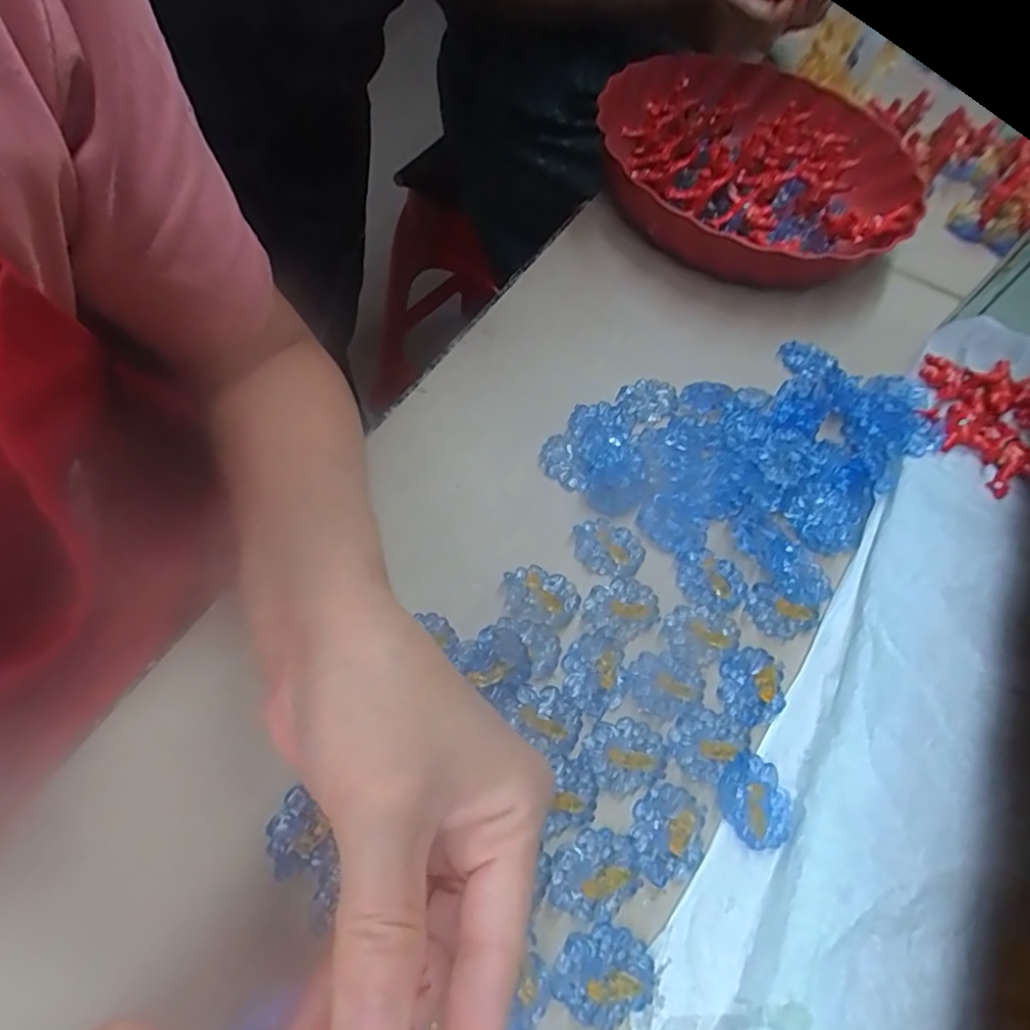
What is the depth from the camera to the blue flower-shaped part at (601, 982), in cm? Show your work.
Edges: (601, 922), (601, 1029)
Physical size across the line of sight ≈ 4.1 cm
Size in pixels = 1029 - 922 = 107 px
Focal length ≈ 640 px
Distance = focal length × physical size / size in pixels = 640 × 4.1 / 107 = 24.5 cm
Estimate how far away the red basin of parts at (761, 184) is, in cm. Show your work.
Edges: (602, 147), (924, 195)
Physical size across the line of sight ≈ 25.5 cm
Size in pixels = √((924 - 602)² + (195 - 147)²) = 326 px
Distance = focal length × physical size / size in pixels = 640 × 25.5 / 326 = 50.1 cm
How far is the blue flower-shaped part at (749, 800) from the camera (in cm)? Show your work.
Edges: (754, 753), (754, 849)
Physical size across the line of sight ≈ 4.2 cm
Size in pixels = 849 - 753 = 96 px
Distance = focal length × physical size / size in pixels = 640 × 4.2 / 96 = 28.0 cm
